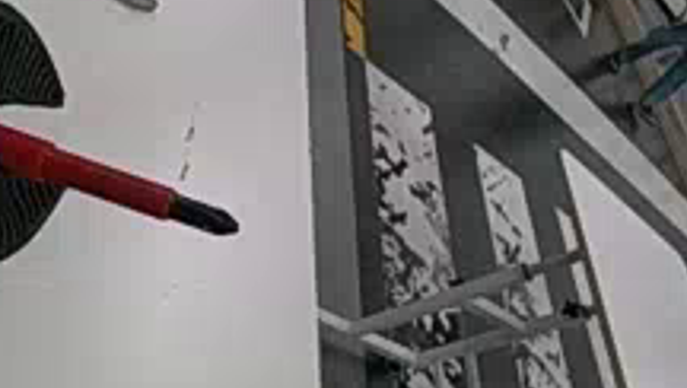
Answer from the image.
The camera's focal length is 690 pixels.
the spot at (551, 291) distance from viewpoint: 298 centimeters
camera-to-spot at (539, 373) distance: 258 centimeters
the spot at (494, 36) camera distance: 382 centimeters
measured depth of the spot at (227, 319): 48 centimeters
